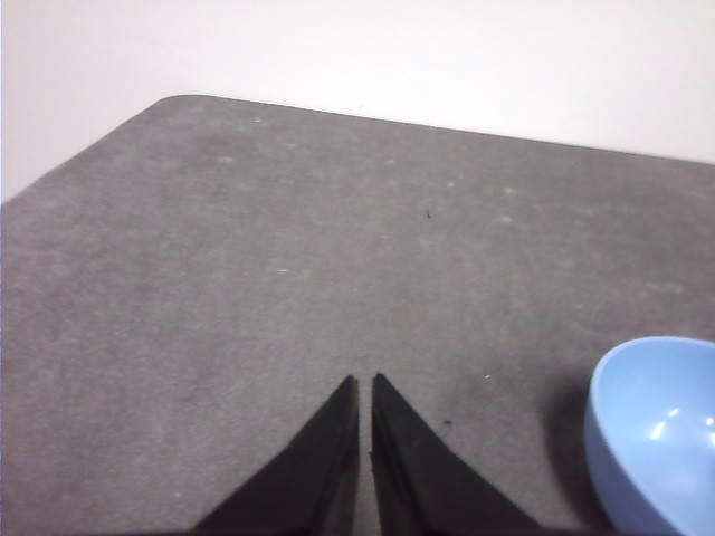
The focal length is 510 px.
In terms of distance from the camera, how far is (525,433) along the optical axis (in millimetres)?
270

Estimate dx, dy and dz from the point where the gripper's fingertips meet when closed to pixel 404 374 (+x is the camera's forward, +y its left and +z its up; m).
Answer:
(0.171, -0.022, -0.032)

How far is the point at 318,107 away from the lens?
0.696 metres

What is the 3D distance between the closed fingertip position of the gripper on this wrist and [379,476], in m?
0.024

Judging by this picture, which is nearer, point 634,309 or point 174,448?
point 174,448

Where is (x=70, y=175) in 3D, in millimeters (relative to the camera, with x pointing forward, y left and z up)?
(450, 260, 82)

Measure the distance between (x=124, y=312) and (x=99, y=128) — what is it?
1.709 feet

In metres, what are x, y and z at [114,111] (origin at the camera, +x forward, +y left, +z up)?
(0.706, 0.348, 0.219)

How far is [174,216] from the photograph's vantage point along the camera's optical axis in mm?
413

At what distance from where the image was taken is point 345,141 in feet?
2.008

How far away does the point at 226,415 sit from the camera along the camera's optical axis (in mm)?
255

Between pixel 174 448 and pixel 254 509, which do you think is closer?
pixel 254 509

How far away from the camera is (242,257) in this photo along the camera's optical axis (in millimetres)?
375

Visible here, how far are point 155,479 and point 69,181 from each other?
0.319 metres

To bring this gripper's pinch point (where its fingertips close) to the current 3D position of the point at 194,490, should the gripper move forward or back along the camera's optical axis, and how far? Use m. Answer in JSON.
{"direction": "forward", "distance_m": 0.097}

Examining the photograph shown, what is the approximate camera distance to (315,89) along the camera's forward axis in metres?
0.683

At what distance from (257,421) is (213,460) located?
0.028 m

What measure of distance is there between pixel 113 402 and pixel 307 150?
0.381m

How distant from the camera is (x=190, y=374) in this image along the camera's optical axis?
274 mm

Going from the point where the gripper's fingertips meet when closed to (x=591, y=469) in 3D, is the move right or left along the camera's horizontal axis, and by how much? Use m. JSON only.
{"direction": "right", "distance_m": 0.095}

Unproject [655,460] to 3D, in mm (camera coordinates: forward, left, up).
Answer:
(263, -149, -99)

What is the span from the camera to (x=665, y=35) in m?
0.630

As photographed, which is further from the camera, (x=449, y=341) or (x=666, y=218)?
(x=666, y=218)

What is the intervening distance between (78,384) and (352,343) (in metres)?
0.148

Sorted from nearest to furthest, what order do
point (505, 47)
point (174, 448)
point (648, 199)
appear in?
1. point (174, 448)
2. point (648, 199)
3. point (505, 47)

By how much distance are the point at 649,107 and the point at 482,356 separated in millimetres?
545

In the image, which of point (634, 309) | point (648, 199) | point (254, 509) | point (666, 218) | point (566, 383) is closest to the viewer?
point (254, 509)
